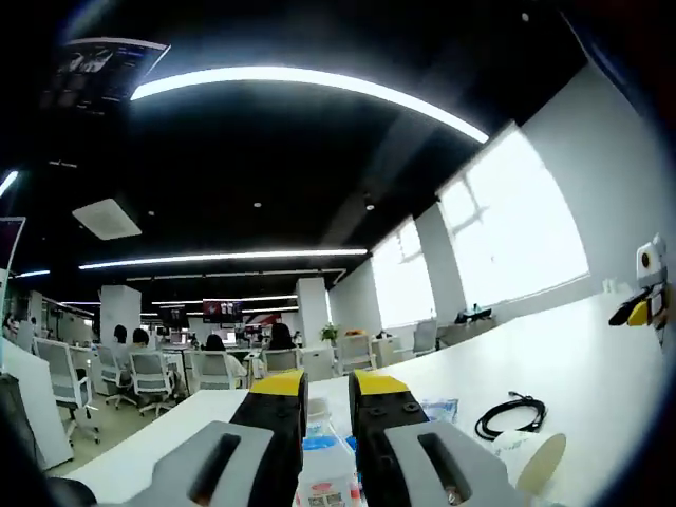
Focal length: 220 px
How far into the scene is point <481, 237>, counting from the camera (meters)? 2.7m
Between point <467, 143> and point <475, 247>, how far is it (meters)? 1.6m
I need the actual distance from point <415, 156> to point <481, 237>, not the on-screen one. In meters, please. 1.5m
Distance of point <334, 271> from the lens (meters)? 6.0m
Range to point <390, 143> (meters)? 2.6m
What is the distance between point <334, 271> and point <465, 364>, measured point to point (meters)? 5.4m
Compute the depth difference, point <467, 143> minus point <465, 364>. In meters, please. 1.9m
